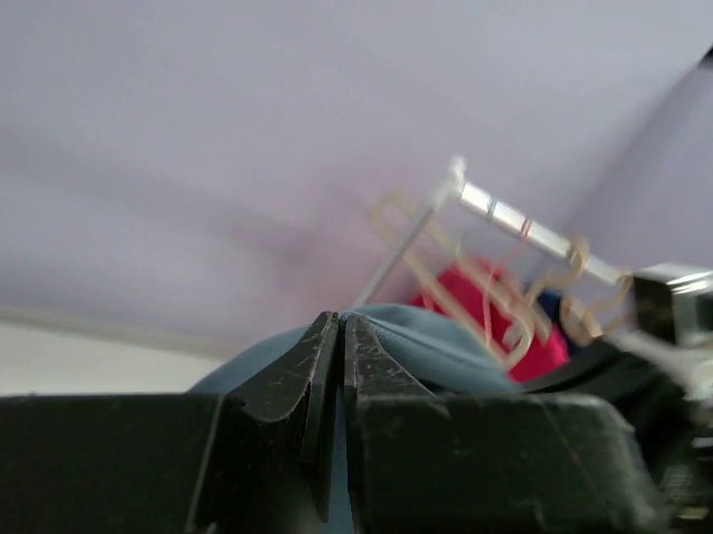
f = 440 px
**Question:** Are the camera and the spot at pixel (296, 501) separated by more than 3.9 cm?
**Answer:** Yep

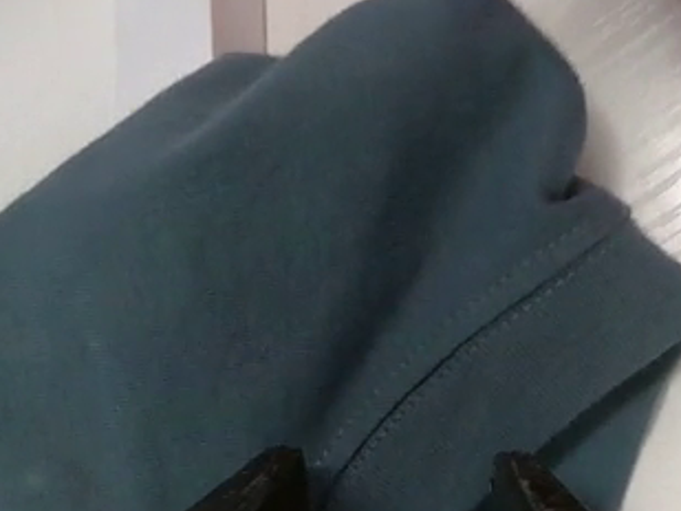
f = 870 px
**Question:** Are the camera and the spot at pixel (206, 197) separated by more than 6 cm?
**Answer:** Yep

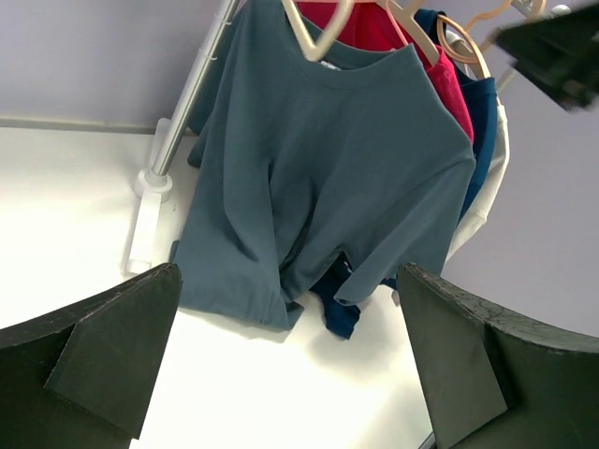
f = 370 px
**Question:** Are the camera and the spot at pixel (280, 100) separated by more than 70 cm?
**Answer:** Nope

